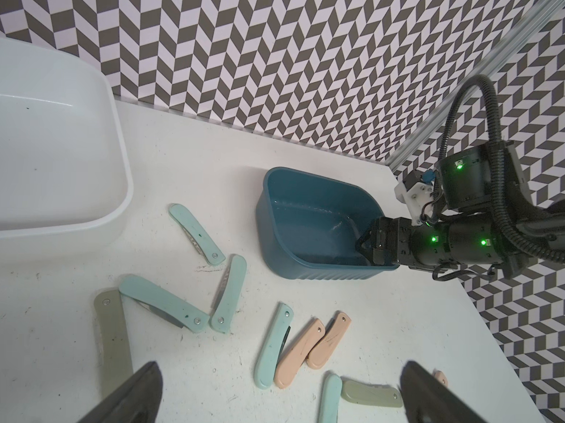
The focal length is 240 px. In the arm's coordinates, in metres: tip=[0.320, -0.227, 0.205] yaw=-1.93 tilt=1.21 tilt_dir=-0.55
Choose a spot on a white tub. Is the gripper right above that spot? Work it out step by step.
White tub: pixel (19, 187)
Spot straight below the gripper: (180, 412)
Offset right in the image ~ -0.210 m
Offset up in the image ~ 0.175 m
Image right, in the arm's axes = (cos(yaw), sin(yaw)) = (cos(-1.93), sin(-1.93)) = (-0.352, -0.936)
Image up, in the arm's axes = (-sin(yaw), cos(yaw)) = (0.936, -0.352)
Move = offset right * image right + offset up * image up = -0.210 * (-0.352, -0.936) + 0.175 * (0.936, -0.352) = (0.238, 0.135) m
Goal = tip + move = (0.320, -0.227) + (0.238, 0.135) = (0.558, -0.092) m
Length of the move = sqrt(0.238**2 + 0.135**2) = 0.274 m
Lined up (within 0.02 m)? 0.274 >= 0.02, so no
